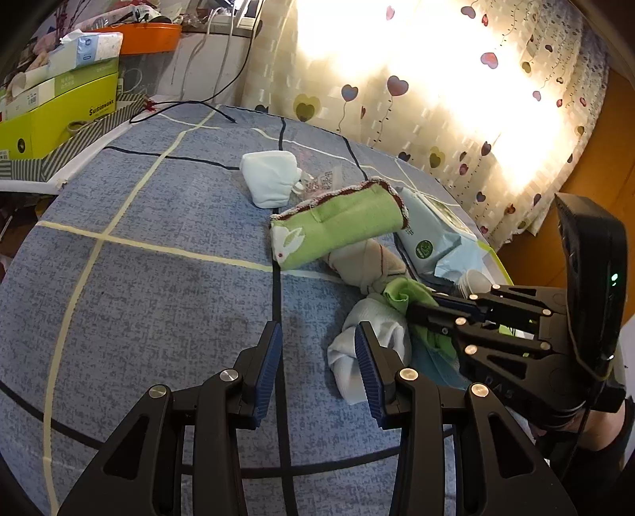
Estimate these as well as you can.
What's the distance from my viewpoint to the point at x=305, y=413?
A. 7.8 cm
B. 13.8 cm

B

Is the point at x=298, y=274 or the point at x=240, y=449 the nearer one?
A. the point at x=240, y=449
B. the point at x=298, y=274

A

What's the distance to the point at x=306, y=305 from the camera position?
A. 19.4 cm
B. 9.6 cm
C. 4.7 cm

A

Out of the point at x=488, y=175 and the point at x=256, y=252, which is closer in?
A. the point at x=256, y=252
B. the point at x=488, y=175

A

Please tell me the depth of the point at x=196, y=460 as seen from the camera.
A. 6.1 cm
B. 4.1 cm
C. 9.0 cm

B

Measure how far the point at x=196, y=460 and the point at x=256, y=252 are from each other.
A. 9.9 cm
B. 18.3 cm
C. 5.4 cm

B

